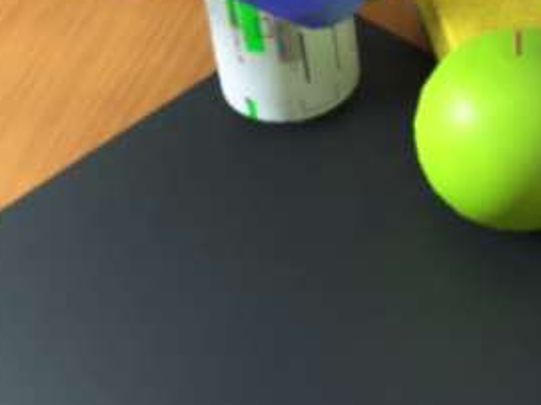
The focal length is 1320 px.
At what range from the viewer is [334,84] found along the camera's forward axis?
1.818ft

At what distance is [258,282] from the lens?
1.649 feet

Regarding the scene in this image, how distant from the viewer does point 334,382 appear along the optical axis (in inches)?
18.23

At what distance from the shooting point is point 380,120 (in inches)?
22.03
